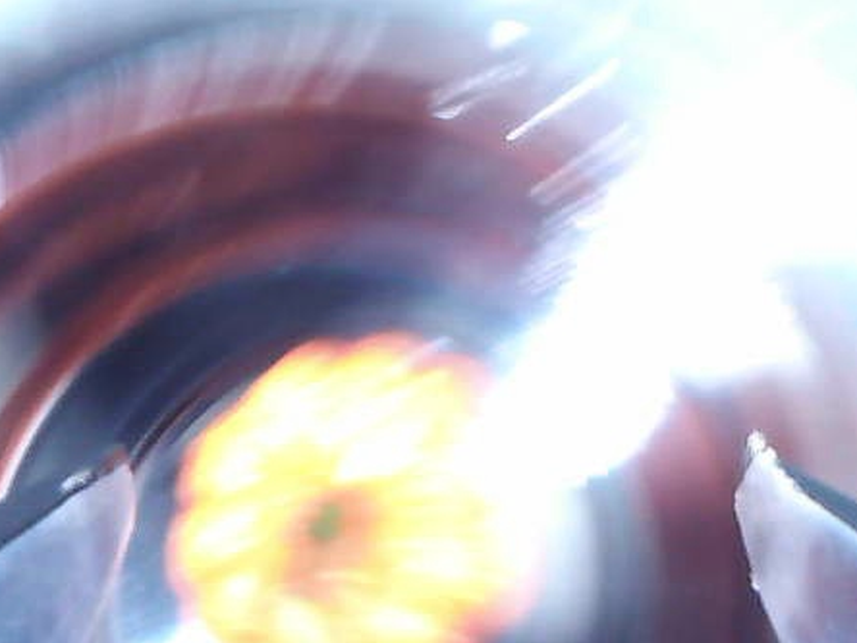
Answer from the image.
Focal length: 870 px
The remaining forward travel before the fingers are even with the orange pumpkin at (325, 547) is 0.033 meters.
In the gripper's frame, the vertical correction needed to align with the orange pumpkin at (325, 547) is 0.039 meters down.
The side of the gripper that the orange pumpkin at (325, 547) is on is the left.
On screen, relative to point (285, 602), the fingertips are higher.
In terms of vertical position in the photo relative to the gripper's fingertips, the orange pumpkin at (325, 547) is further down.
